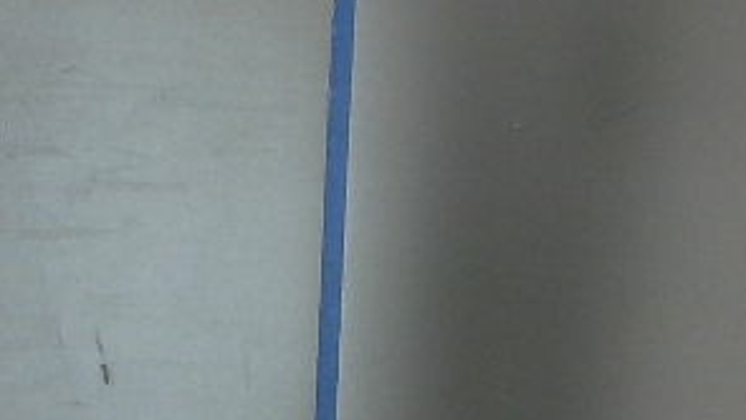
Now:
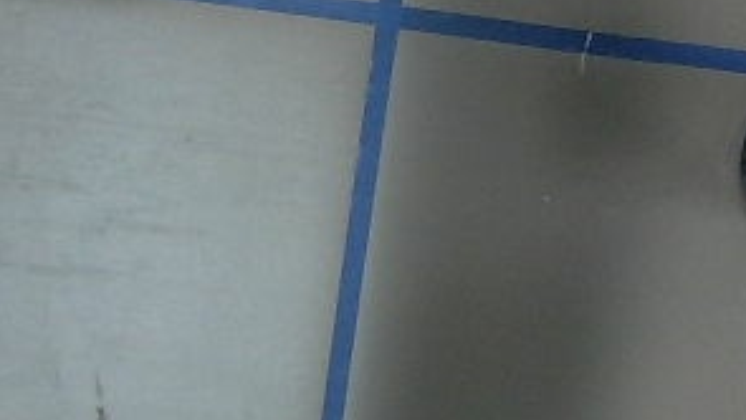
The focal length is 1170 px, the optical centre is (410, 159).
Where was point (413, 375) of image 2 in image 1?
[402, 309]
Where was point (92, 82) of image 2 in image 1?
[64, 48]
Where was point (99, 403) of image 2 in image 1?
[102, 359]
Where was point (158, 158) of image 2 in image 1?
[135, 117]
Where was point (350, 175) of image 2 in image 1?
[323, 118]
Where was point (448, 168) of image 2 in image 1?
[419, 103]
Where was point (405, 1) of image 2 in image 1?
out of view
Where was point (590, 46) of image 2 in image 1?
out of view
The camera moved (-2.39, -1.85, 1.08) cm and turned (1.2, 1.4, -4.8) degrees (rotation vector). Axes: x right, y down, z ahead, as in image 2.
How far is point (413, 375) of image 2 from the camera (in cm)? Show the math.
Same point in image 1: (402, 309)
Lens distortion: small
Corrected for the turn = (402, 309) rotated by (-1.2, -1.4, 4.8) degrees = (360, 332)
Disparity in x = 360 − 413 = -53 px
Pixels from centre = 360 − 410 = -50 px
Depth = (focal length × move right − pixels from centre × move ahead) ÷ disparity = (1170 × (-2.39) − (-50) × 1.08) ÷ (-53) = (-2796.3 − (-54)) ÷ (-53) = -2742.3 ÷ (-53) = 51.7 cm
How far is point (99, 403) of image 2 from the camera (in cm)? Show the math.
Same point in image 1: (102, 359)
Lens distortion: small
Corrected for the turn = (102, 359) rotated by (-1.2, -1.4, 4.8) degrees = (53, 358)
Disparity in x = 53 − 99 = -46 px
Pixels from centre = 53 − 410 = -357 px
Depth = (focal length × move right − pixels from centre × move ahead) ÷ disparity = (1170 × (-2.39) − (-357) × 1.08) ÷ (-46) = (-2796.3 − (-385.56)) ÷ (-46) = -2410.74 ÷ (-46) = 52.4 cm
